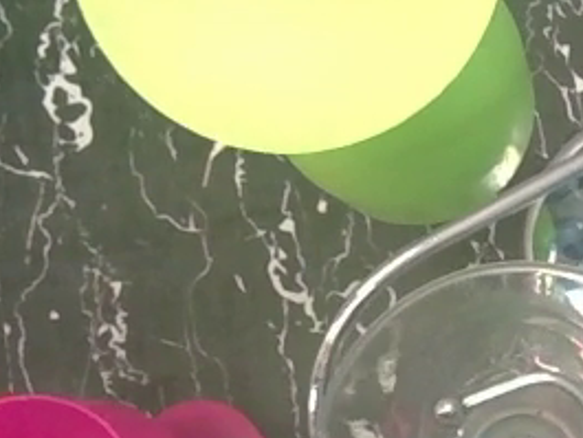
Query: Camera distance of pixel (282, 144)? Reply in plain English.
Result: The estimated depth of pixel (282, 144) from the camera is 0.173 m.
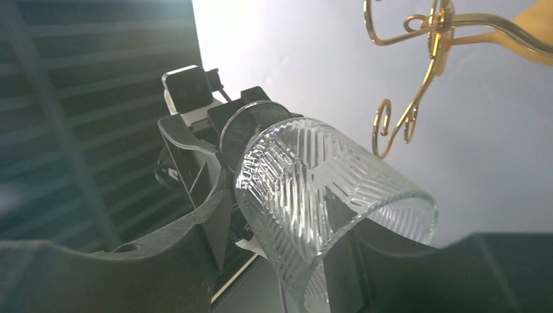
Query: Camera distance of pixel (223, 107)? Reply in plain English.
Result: The estimated depth of pixel (223, 107) from the camera is 0.282 m.
